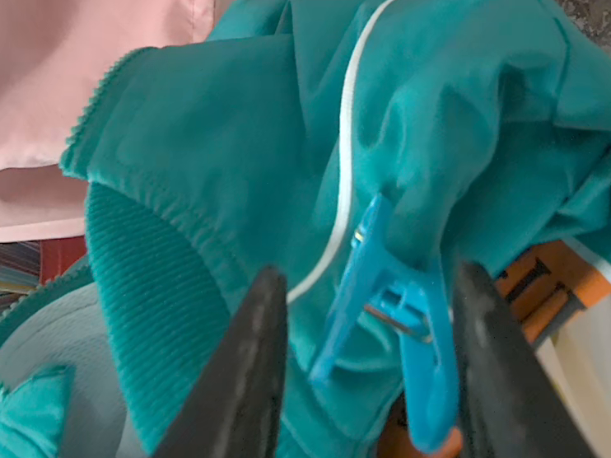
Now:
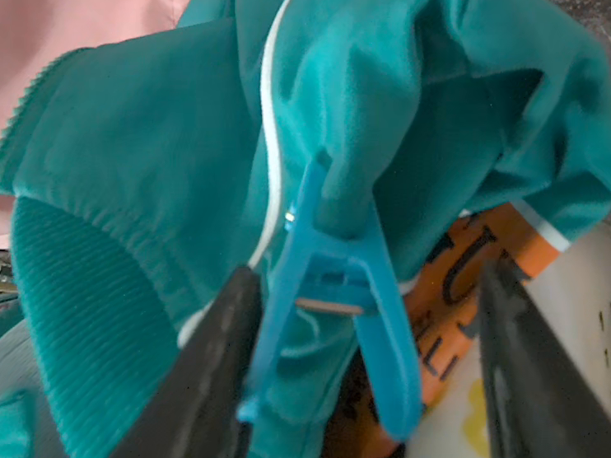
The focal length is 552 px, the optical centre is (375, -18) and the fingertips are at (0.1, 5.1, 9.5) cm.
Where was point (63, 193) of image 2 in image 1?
[135, 184]
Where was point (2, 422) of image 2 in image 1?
[41, 393]
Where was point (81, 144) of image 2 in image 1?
[151, 139]
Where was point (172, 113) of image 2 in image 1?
[233, 119]
